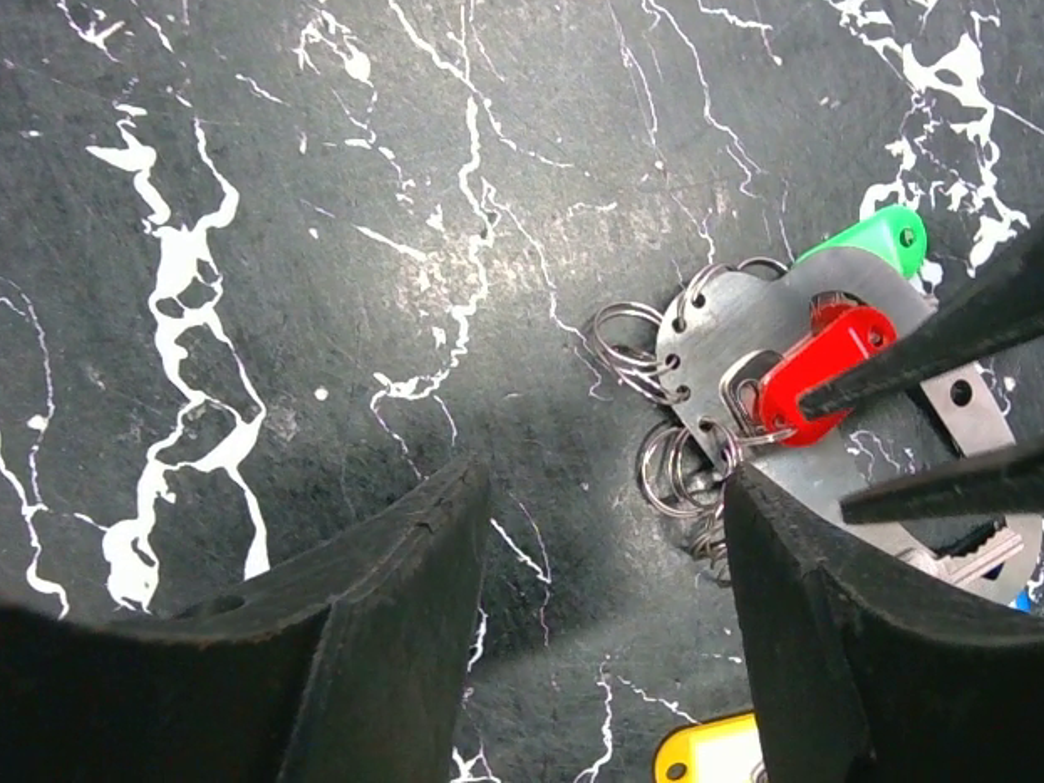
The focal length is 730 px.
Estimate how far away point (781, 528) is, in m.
0.102
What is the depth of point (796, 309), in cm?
20.1
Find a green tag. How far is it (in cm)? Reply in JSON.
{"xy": [892, 237], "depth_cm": 20.7}
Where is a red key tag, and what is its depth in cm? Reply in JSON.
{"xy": [857, 334], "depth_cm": 19.6}
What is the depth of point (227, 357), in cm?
17.2
